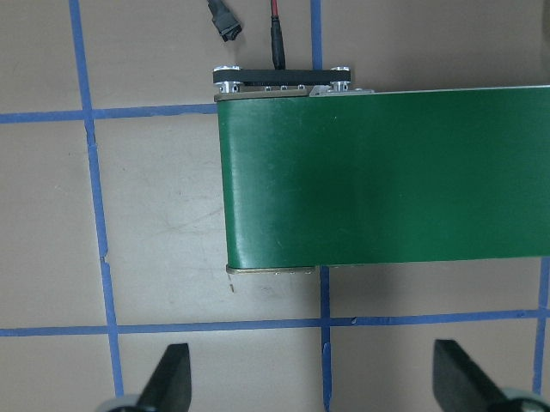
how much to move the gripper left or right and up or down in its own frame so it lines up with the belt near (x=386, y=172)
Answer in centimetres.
The alignment correction needed for the belt near (x=386, y=172) in gripper coordinates is 8.1 centimetres right and 6.6 centimetres up.

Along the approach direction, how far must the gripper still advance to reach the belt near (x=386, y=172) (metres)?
Depth-wise, along the approach, the belt near (x=386, y=172) lies in front of the fingers by 0.198 metres.

